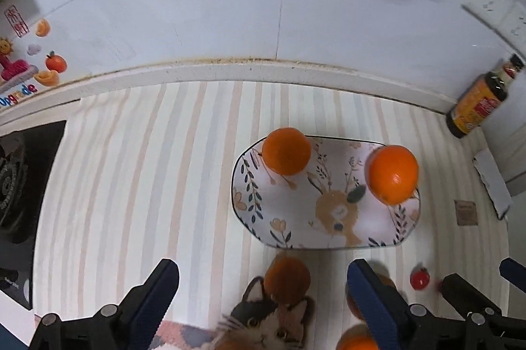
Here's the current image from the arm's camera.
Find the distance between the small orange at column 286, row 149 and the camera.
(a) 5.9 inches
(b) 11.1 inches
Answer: b
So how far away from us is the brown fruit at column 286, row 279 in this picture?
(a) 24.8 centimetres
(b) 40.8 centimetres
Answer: a
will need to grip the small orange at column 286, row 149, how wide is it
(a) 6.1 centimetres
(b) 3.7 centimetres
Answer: a
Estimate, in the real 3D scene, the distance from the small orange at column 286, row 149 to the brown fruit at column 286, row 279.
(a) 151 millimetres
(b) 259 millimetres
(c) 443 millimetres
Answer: a
